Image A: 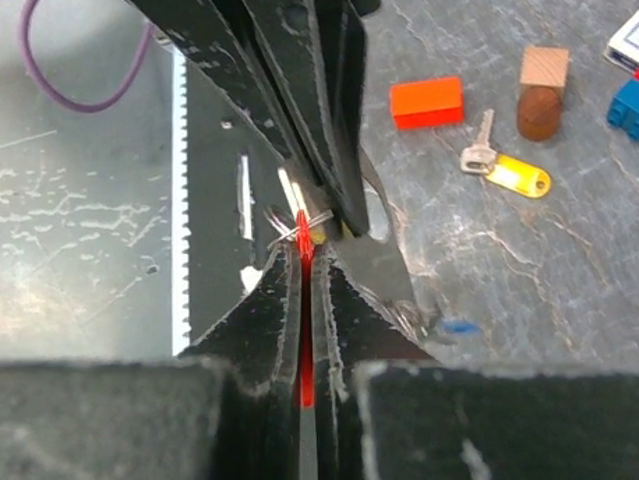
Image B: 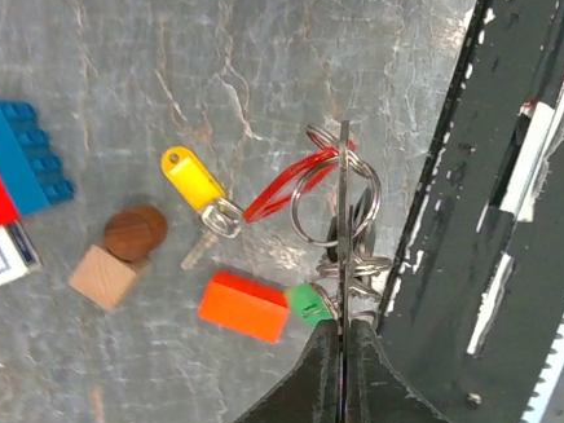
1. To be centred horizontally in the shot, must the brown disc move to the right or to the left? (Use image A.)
left
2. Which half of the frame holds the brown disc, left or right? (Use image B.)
left
